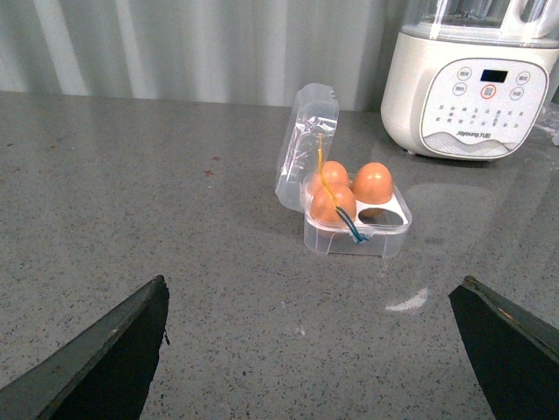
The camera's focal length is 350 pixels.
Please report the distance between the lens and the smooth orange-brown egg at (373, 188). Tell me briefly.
Around 34.8 cm.
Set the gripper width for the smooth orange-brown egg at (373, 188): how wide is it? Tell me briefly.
Somewhere near 3.9 cm.
